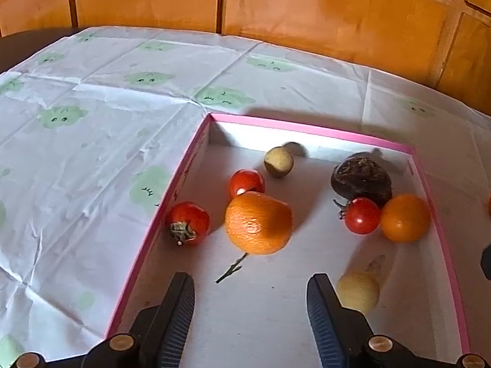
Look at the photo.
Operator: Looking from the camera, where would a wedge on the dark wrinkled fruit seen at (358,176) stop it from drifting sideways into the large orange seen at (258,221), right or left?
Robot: left
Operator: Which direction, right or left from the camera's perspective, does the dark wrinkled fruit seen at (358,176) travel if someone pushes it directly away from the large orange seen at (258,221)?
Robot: right
